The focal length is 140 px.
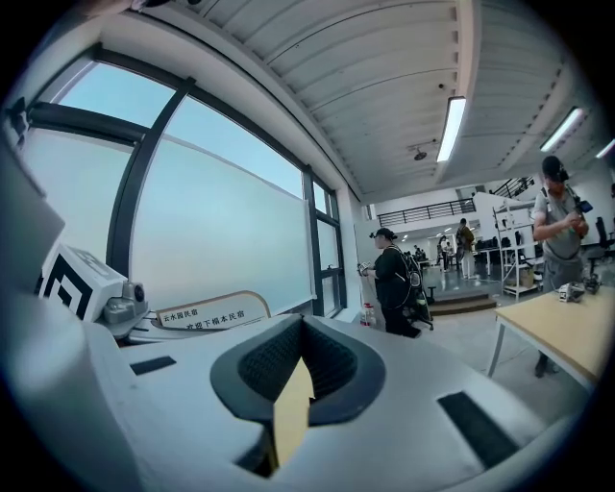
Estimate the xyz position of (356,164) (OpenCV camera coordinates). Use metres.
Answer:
(0.948, -1.454, 2.344)

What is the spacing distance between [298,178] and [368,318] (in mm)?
2312

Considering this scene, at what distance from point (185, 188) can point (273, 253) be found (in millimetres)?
841

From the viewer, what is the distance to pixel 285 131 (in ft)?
4.365

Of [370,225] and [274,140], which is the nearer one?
[274,140]

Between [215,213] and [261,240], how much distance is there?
0.431 m

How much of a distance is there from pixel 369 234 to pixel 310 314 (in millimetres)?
1563

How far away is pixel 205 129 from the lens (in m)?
0.818

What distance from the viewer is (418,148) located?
148.5 cm

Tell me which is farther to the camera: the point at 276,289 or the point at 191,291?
the point at 276,289

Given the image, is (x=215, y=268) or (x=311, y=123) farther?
(x=311, y=123)

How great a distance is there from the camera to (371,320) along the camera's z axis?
1980 millimetres

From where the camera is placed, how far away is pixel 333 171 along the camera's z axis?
211.9cm

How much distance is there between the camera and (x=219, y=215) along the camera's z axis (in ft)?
2.959

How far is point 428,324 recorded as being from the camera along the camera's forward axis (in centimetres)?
173.2

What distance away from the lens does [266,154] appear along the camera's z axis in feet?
4.552

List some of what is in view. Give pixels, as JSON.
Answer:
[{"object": "card stand", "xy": [203, 314]}]

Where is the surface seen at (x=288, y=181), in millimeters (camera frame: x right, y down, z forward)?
(-180, -777, 1669)
